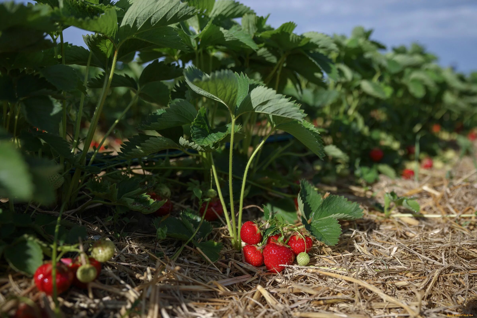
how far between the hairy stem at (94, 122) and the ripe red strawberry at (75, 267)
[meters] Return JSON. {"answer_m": 0.175}
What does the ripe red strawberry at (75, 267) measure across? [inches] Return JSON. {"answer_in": 1.2}
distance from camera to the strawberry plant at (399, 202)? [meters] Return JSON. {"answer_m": 0.625}
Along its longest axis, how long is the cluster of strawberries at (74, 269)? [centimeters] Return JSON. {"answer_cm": 7.6}
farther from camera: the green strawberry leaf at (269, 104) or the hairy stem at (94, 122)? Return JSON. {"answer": "hairy stem"}
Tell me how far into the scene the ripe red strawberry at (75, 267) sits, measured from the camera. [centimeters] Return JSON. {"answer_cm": 37.1}
